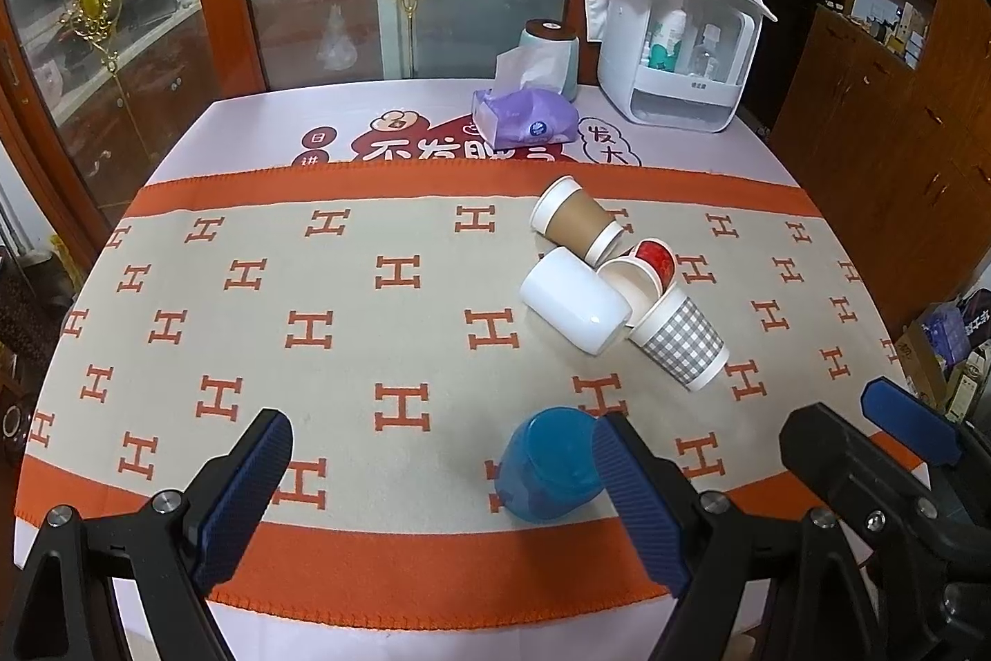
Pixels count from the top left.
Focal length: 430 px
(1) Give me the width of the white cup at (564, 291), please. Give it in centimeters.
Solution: 6.2 cm
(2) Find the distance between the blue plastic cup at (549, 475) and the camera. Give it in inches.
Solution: 9.0 in
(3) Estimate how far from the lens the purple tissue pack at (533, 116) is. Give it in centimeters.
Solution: 57.2 cm
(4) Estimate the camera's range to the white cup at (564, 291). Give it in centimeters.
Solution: 37.4 cm
